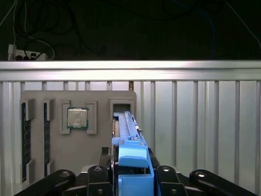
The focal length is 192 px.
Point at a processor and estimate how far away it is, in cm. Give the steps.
Position in the image: (78, 118)
Edges: (66, 117), (87, 118)
Apparent size = √((87 - 66)² + (118 - 117)²) = 21 px
Real size ≈ 3.6 cm
Distance from the camera = focal length × real size / apparent size = 192 × 3.6 / 21 = 32.9 cm
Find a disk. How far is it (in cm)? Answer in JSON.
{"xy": [126, 128], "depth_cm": 18.5}
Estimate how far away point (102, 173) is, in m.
0.11
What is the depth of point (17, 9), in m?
1.17
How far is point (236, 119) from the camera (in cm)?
35.8
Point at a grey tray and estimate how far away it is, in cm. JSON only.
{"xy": [103, 96], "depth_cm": 34.4}
